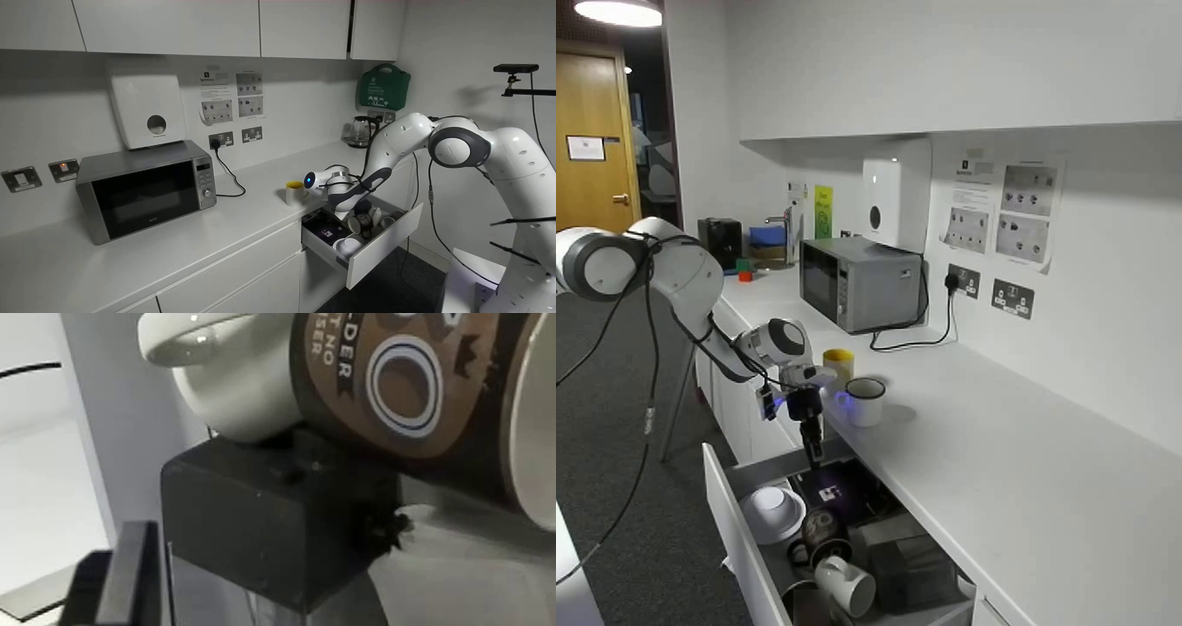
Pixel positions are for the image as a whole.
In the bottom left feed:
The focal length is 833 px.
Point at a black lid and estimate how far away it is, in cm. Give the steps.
Location: (268, 523)
Edges: (171, 461), (375, 557)
Apparent span = √((375 − 171)² + (557 − 461)²) = 225 px
Real span ≈ 10.1 cm
Distance = focal length × real span ÷ apparent span = 833 × 10.1 ÷ 225 = 37.4 cm
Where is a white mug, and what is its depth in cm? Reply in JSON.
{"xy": [237, 345], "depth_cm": 33.6}
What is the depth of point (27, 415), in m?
1.090
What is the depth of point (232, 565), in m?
0.373
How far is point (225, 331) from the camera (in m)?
0.334
